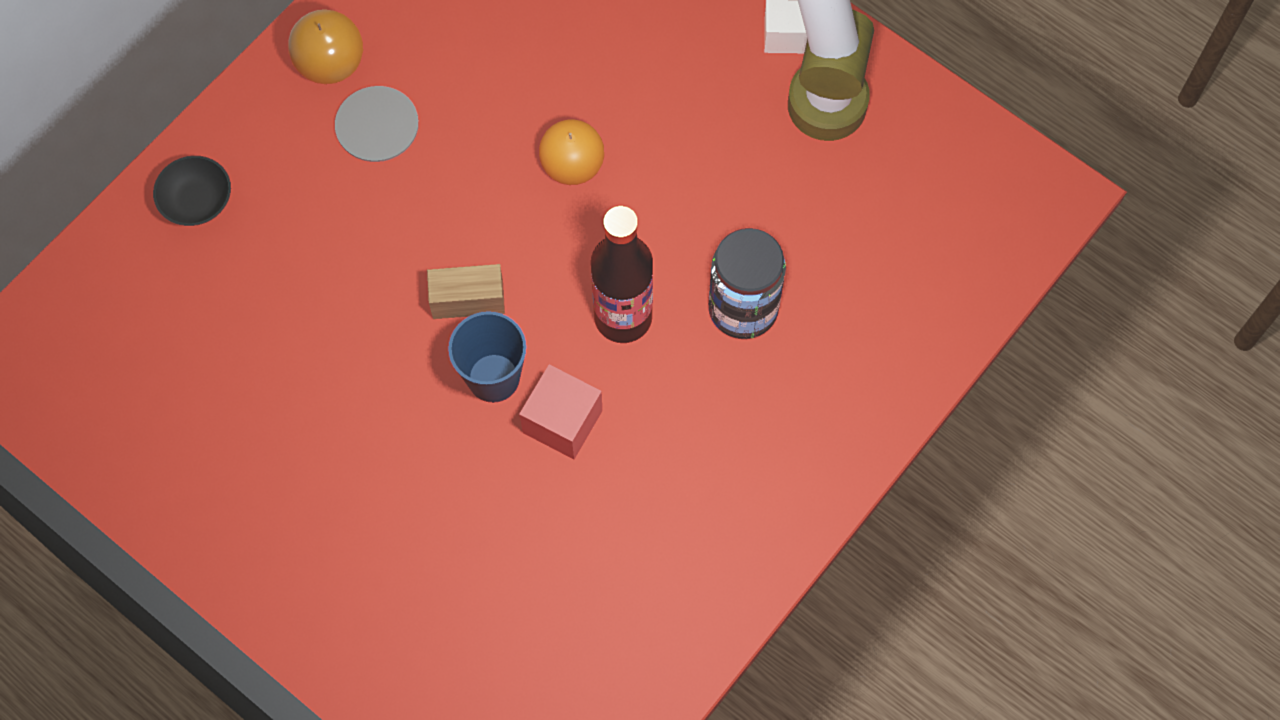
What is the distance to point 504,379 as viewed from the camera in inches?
73.69

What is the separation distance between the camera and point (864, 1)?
2.880 metres

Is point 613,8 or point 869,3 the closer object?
point 613,8

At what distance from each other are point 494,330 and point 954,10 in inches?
48.47

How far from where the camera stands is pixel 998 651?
2536mm

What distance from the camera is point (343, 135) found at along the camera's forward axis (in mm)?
2056

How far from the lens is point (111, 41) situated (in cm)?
241.4

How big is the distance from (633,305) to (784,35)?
375mm

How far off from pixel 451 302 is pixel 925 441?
495 mm

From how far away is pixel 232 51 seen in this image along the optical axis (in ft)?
8.768

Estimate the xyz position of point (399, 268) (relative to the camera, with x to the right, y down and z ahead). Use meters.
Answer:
(-0.249, -0.095, 2.007)

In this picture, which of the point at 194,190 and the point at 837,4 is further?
the point at 194,190

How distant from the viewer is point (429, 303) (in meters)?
1.946

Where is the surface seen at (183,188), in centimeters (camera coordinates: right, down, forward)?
(-47.9, -18.0, 203.5)

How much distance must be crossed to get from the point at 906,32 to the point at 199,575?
144.8 cm

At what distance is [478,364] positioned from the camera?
196.5cm

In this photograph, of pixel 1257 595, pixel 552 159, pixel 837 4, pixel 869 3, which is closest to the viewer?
pixel 837 4

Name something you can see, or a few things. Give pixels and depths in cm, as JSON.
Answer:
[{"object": "cup", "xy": [489, 355], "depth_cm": 196.8}, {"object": "block", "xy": [465, 291], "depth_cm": 194.8}]
